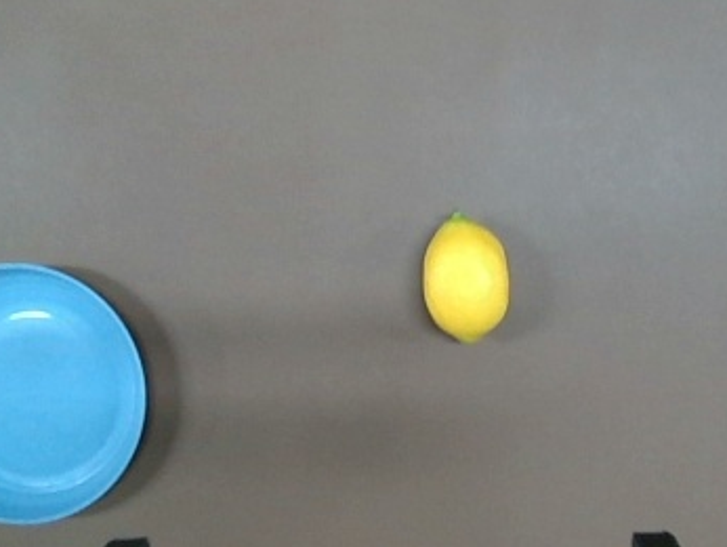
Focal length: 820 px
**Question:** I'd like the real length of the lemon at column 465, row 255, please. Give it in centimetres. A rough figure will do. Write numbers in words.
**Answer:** Nine centimetres.

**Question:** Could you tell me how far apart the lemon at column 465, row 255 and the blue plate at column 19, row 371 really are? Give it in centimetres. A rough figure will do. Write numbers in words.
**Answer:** Thirty-six centimetres.

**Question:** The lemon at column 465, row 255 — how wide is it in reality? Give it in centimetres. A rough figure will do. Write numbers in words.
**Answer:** Six centimetres.

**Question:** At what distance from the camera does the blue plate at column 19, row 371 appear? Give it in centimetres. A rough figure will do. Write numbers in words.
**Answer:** Sixty-three centimetres.

